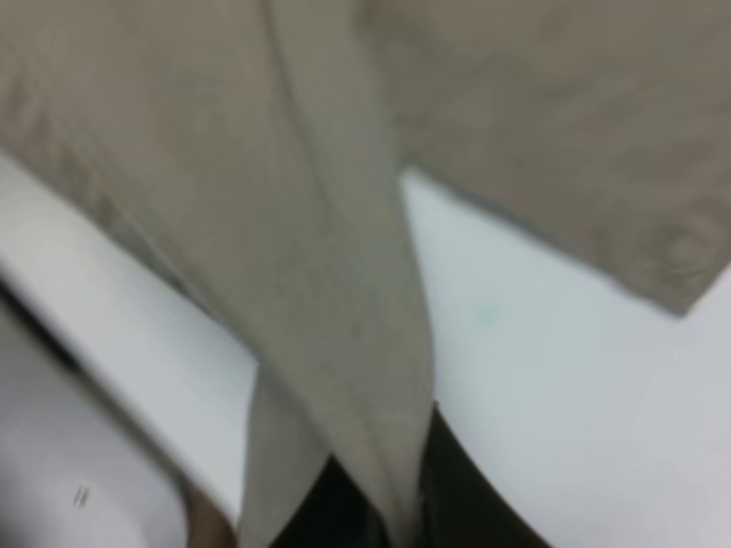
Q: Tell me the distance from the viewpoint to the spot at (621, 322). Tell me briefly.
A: About 358 mm from the camera.
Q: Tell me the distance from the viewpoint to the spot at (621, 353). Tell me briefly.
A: About 362 mm from the camera.
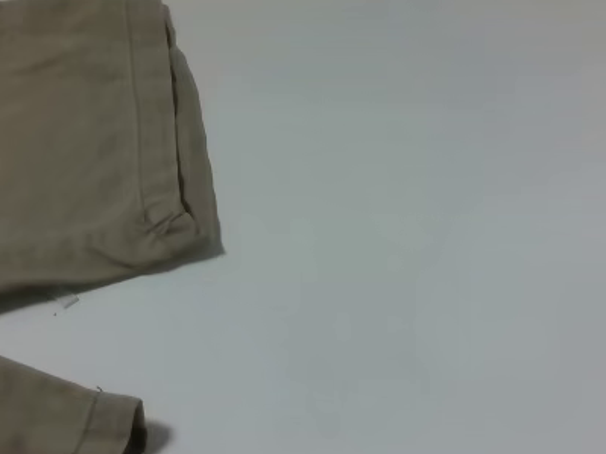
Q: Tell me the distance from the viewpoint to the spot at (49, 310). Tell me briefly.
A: About 447 mm from the camera.
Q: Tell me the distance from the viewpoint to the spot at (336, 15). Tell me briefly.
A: About 642 mm from the camera.
